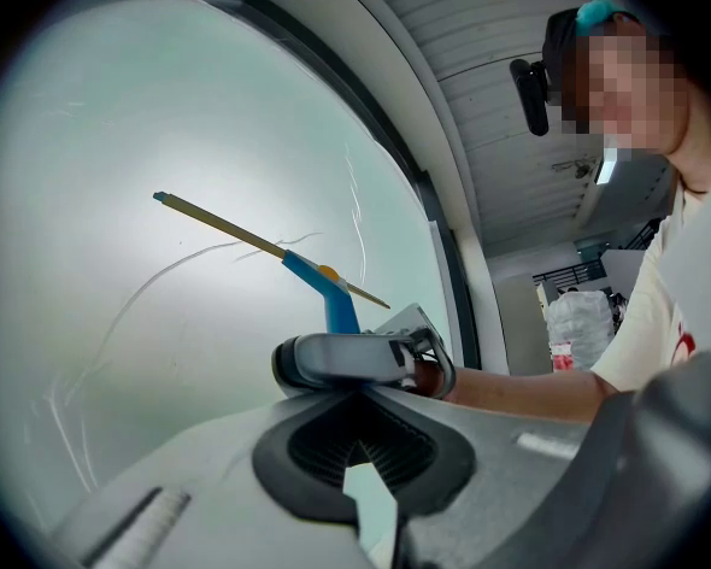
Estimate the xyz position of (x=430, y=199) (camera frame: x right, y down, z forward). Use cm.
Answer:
(55.1, -63.0, 122.5)

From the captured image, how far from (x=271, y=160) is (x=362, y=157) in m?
0.371

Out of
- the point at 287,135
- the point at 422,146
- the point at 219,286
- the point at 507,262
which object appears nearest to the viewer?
the point at 219,286

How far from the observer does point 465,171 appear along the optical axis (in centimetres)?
137.4

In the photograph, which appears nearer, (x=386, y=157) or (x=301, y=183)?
(x=301, y=183)

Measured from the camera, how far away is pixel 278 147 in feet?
0.759

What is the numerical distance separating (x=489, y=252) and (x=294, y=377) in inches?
134.12

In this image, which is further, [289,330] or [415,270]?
[415,270]

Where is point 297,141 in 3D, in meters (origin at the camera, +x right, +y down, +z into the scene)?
(-0.102, -0.254, 0.269)

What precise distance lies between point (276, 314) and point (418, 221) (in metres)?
0.873

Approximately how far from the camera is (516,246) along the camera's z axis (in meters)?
2.348

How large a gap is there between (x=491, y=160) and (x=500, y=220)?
3.330 feet

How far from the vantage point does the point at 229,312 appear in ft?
0.453

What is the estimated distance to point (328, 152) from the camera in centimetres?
34.3

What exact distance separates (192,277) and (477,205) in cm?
257.4

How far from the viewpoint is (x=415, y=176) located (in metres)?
1.336

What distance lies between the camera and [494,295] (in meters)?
1.519

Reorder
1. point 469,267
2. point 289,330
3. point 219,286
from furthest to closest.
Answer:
point 469,267
point 289,330
point 219,286

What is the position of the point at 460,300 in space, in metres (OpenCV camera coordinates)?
(0.589, 0.086, 0.931)

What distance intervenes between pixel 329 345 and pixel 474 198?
7.287 feet

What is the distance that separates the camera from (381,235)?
435 mm

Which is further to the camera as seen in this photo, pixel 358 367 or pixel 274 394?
pixel 274 394

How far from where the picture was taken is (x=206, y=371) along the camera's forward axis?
10.9 centimetres
